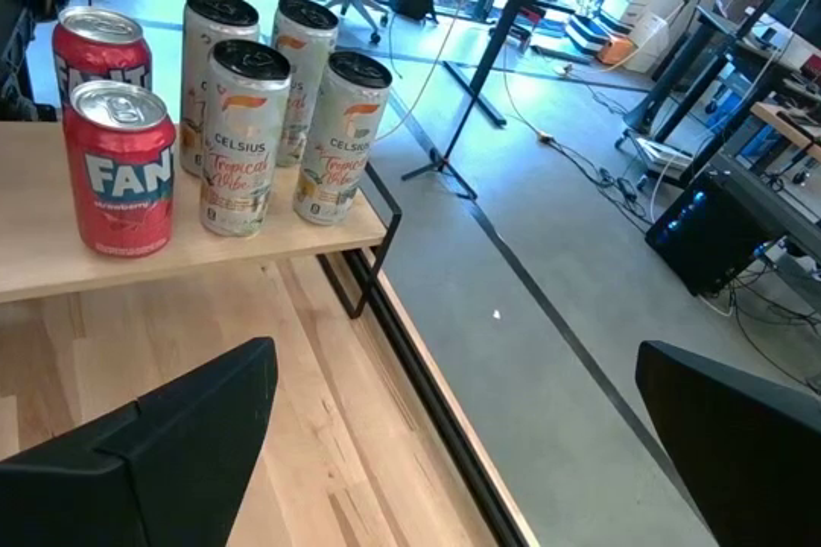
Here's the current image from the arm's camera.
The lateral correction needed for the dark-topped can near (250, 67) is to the left.
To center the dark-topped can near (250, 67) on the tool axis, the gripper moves 13 centimeters left and 7 centimeters up.
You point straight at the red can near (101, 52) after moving 25 centimeters left and 8 centimeters up.
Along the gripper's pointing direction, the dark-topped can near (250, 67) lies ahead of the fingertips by 27 centimeters.
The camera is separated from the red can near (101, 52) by 36 centimeters.
